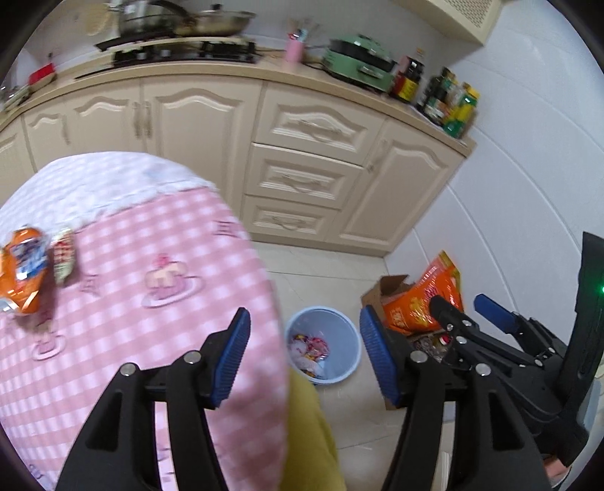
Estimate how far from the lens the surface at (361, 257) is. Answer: That's 50.5 in.
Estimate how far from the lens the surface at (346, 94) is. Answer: That's 22.6 in.
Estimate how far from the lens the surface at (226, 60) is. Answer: That's 20.2 in.
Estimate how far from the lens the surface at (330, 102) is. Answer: That's 23.7 in.
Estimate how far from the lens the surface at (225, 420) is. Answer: That's 5.0 in.
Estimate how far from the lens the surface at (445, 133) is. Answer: That's 26.7 in.
